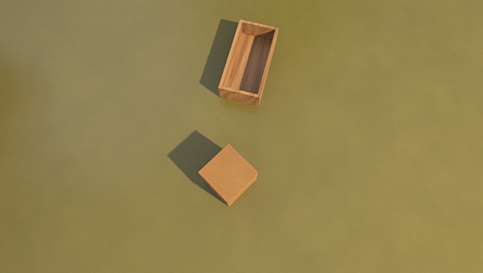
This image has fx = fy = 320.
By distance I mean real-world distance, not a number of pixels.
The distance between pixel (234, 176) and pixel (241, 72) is 12.5 cm.
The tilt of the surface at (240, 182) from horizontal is 1°.
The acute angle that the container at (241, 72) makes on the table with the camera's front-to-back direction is 15°.
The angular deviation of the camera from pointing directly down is 18°.
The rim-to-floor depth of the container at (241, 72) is 2.0 cm.
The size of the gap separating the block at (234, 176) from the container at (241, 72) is 5.7 cm.
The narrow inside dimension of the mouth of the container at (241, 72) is 3.7 cm.
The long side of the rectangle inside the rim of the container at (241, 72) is 7.8 cm.
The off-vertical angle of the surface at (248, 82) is 90°.
